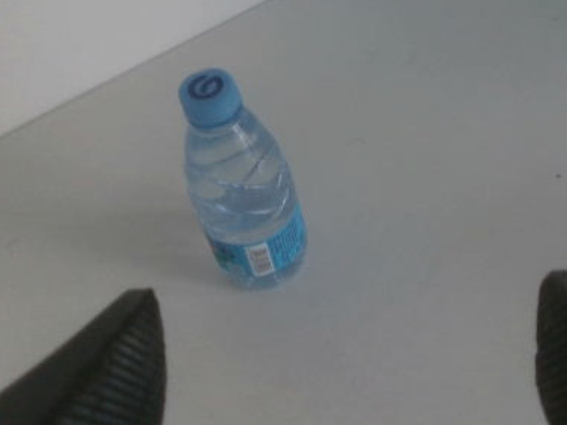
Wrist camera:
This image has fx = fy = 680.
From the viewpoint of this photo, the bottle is 38 centimetres away.
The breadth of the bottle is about 6 centimetres.
